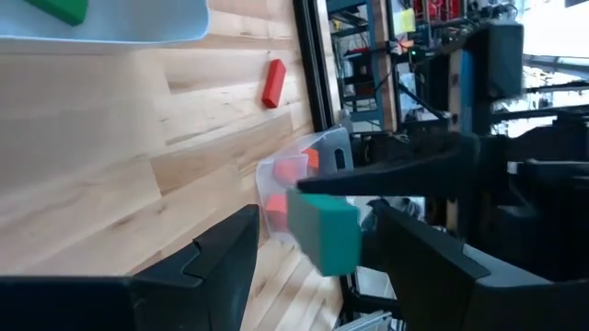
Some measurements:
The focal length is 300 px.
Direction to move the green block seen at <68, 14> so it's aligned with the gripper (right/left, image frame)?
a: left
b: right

b: right

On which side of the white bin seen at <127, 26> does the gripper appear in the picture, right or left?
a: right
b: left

a: right

